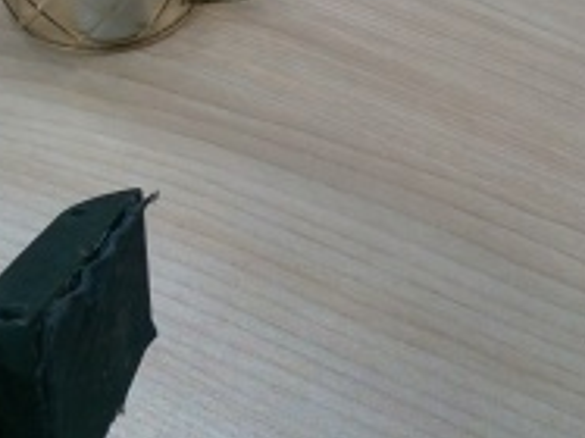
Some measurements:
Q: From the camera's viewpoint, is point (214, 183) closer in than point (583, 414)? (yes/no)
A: No.
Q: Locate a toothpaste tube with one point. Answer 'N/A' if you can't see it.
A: N/A
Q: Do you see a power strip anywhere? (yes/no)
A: No.
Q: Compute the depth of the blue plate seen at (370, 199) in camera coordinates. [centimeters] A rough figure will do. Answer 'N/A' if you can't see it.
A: N/A
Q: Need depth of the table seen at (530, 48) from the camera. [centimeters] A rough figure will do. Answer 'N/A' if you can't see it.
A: 24 centimetres.
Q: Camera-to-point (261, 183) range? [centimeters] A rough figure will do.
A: 20 centimetres.
